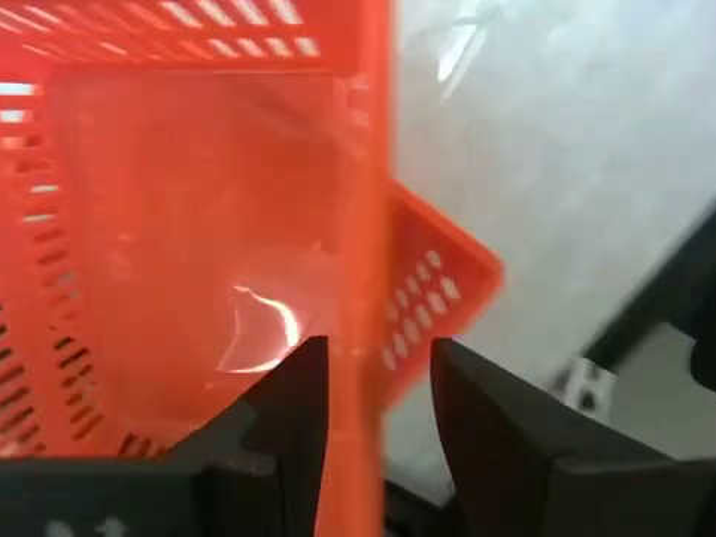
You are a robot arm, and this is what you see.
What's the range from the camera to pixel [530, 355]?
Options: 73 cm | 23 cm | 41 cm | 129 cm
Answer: 23 cm
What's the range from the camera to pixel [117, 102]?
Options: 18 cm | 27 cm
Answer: 18 cm
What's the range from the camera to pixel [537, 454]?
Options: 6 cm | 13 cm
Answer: 6 cm
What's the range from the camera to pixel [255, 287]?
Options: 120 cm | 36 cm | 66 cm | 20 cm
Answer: 20 cm
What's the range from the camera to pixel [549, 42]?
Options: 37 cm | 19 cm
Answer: 19 cm
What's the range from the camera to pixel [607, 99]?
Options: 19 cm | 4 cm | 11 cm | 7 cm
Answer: 19 cm
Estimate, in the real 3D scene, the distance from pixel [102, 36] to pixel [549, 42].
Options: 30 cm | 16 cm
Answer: 16 cm
